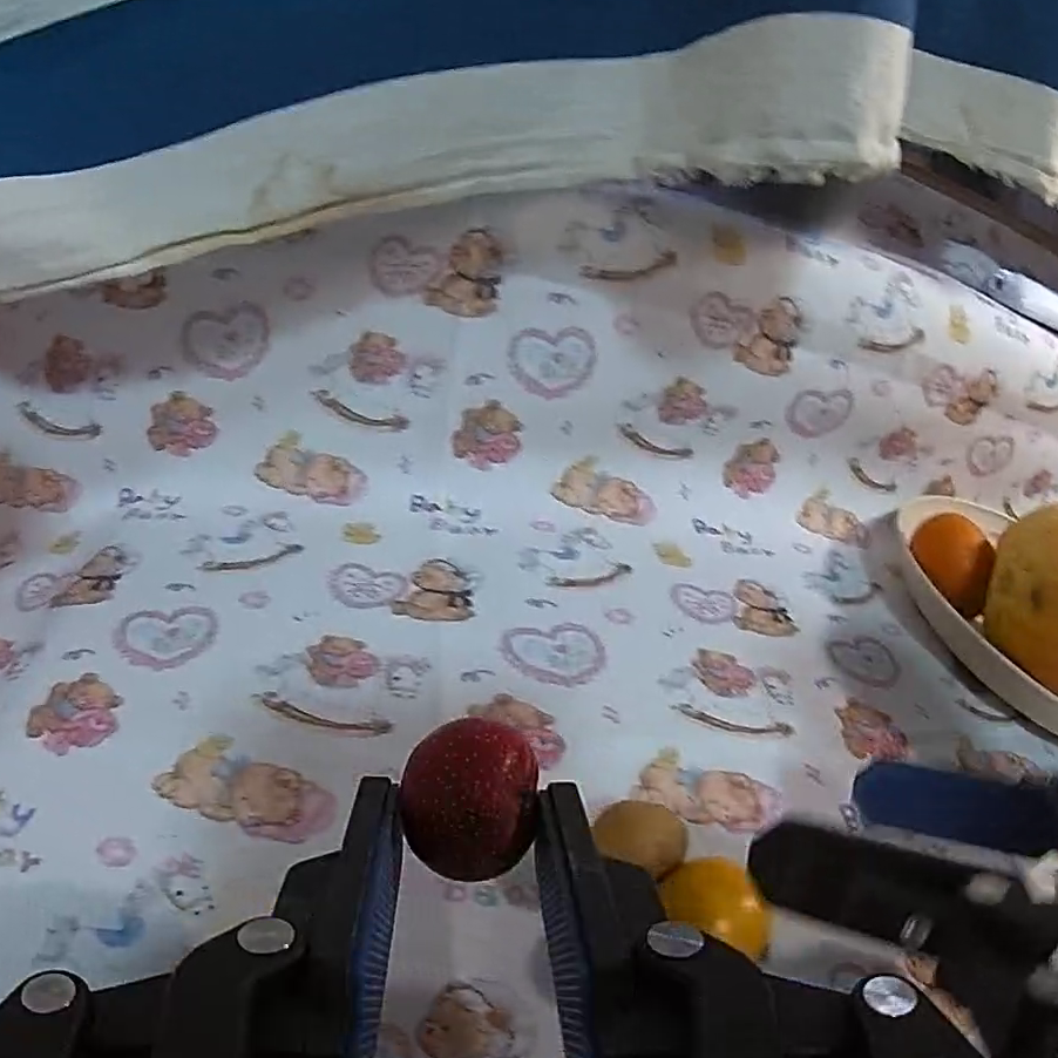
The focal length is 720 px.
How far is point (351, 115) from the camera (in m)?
0.182
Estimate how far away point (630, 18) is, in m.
0.166
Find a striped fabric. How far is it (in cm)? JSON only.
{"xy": [62, 56], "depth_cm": 15.6}
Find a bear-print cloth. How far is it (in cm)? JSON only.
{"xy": [577, 465], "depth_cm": 31.9}
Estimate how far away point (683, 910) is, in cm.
14.3
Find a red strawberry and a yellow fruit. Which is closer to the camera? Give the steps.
Red strawberry: pixel (466, 793), depth ~ 10.8 cm
Yellow fruit: pixel (707, 894), depth ~ 14.4 cm
Comparison: 10.8 < 14.4
Closer to the camera: red strawberry
